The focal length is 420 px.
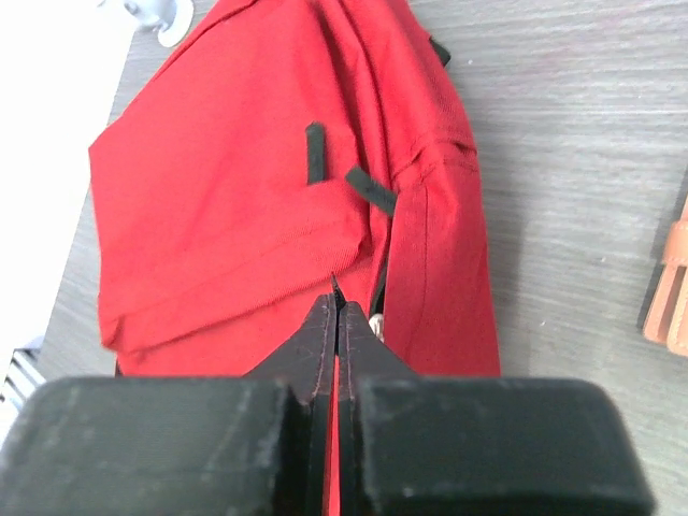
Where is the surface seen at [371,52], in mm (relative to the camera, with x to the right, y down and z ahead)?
(16, -128, 261)

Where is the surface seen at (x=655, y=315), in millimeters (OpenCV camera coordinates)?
(156, 29, 210)

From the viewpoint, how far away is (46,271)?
2.016 ft

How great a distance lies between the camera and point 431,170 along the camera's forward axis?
0.703 ft

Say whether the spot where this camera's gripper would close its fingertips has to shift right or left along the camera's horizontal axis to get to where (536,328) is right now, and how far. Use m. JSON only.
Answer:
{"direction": "right", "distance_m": 0.117}

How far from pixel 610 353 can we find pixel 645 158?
11.1cm

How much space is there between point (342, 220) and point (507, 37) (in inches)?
7.22

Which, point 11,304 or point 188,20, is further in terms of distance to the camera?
point 11,304

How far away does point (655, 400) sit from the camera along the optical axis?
21.5cm

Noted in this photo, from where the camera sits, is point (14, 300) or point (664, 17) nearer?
point (664, 17)

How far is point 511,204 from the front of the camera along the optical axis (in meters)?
0.271

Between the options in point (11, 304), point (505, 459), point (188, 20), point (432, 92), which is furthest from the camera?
point (11, 304)

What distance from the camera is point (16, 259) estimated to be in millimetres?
596

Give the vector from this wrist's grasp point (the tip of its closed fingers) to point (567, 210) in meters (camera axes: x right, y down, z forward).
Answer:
(0.136, -0.047, 0.103)

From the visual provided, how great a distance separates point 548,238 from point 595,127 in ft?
0.235

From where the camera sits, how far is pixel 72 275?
22.53 inches

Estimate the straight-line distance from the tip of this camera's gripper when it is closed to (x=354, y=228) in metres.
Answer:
0.090

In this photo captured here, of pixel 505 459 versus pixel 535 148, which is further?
pixel 535 148

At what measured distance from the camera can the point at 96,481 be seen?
0.098ft

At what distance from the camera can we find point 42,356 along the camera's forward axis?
1.909 ft

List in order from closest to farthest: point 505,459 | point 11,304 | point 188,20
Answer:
point 505,459 < point 188,20 < point 11,304

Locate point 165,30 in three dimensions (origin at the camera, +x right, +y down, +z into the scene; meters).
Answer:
(-0.225, -0.282, 0.518)

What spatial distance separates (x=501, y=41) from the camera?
0.956 feet

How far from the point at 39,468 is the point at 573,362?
0.856 ft

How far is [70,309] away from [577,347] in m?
0.598

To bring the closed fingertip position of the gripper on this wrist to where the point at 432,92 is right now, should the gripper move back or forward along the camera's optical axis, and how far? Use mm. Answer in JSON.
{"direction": "forward", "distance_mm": 74}

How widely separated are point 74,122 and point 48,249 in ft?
0.634
